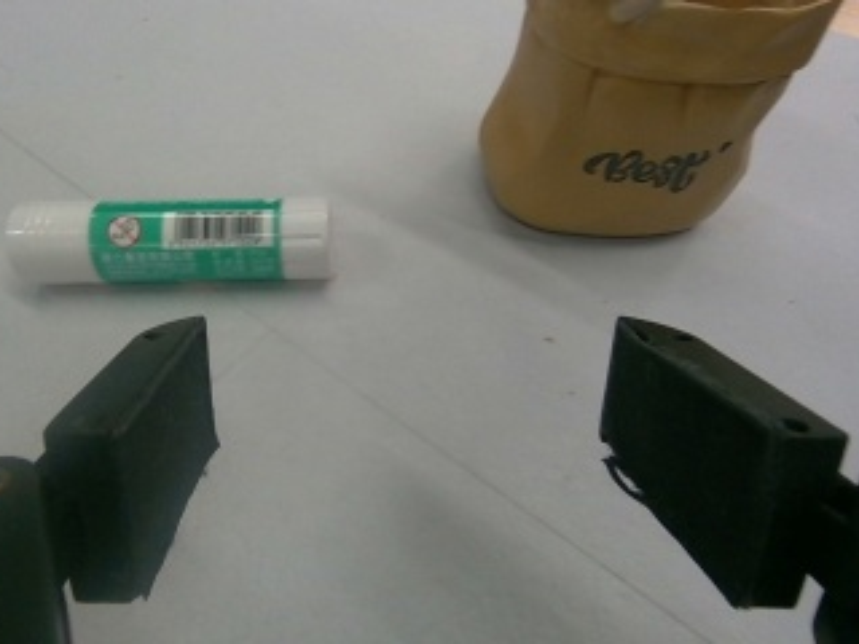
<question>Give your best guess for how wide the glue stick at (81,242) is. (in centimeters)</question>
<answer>It measures about 2.3 centimeters.</answer>
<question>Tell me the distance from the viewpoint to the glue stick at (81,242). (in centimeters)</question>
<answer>Close to 17.2 centimeters.</answer>
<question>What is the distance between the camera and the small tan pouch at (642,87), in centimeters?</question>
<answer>The camera is 15.3 centimeters from the small tan pouch at (642,87).</answer>
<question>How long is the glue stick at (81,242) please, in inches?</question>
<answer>That's around 3.8 inches.</answer>
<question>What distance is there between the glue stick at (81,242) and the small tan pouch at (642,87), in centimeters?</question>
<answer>About 16.2 centimeters apart.</answer>
